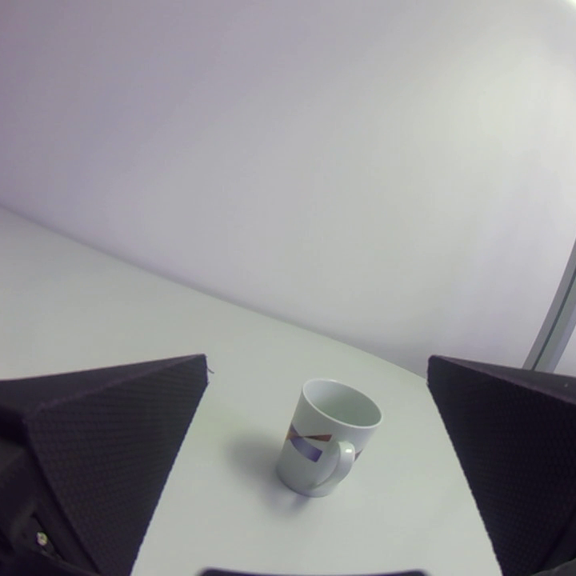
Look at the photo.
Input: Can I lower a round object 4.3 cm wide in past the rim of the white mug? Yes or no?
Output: Yes
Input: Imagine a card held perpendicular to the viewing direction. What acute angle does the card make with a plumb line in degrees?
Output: 13 deg
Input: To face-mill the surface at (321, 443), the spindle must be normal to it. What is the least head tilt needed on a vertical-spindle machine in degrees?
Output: 87 deg
